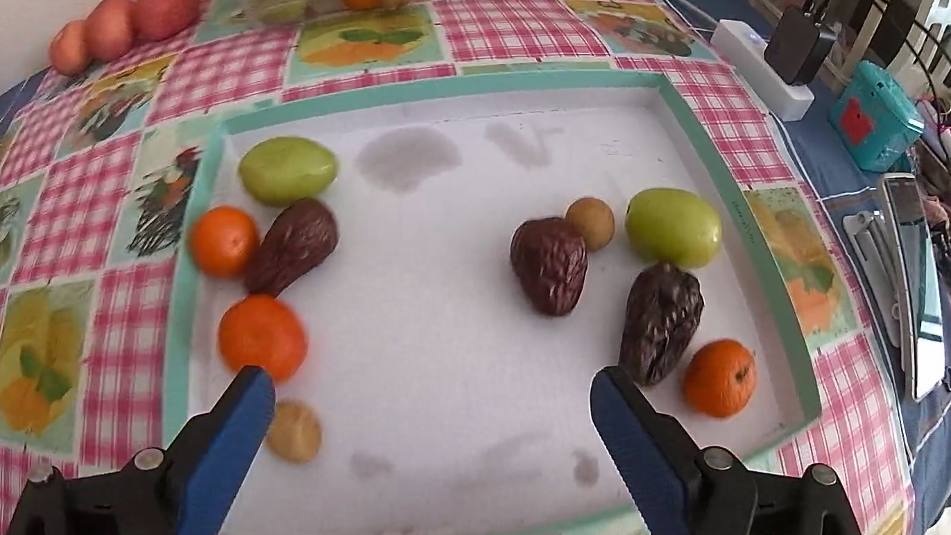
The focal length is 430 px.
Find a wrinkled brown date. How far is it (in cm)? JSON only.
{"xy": [295, 246], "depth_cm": 18.2}
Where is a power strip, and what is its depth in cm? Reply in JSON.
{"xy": [765, 69], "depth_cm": 25.7}
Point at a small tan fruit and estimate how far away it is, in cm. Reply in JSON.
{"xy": [295, 431], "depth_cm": 14.8}
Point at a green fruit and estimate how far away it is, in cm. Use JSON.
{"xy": [288, 170], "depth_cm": 19.6}
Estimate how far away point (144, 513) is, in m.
0.051
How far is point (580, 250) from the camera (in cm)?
17.5
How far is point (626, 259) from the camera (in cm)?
19.8
